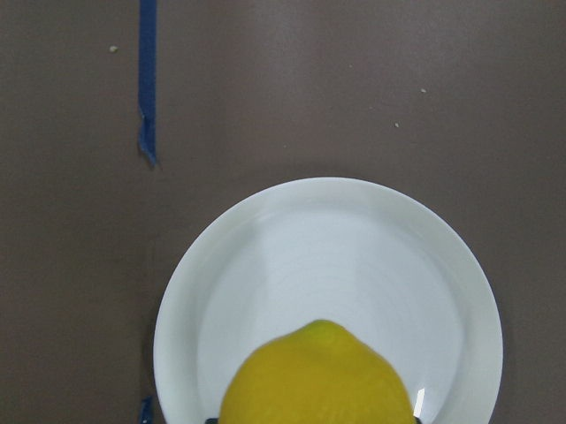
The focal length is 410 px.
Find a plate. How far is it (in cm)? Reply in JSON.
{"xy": [327, 256], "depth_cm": 23.3}
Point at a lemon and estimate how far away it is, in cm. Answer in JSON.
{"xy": [317, 375], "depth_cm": 16.5}
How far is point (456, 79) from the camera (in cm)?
25.1
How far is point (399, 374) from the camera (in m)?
0.23
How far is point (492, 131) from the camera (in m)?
0.25
